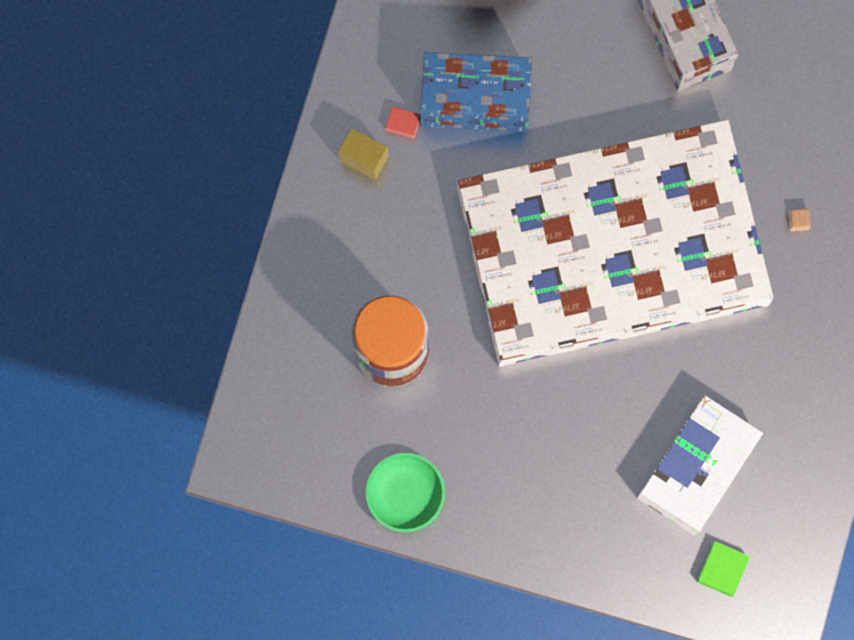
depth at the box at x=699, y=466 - 2.9 m
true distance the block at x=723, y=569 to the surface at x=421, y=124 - 0.6 m
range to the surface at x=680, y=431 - 2.9 m
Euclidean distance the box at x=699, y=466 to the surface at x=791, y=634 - 0.2 m
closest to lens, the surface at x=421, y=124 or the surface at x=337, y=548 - The surface at x=421, y=124
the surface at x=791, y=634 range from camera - 2.9 m
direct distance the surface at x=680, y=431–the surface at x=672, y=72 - 0.4 m
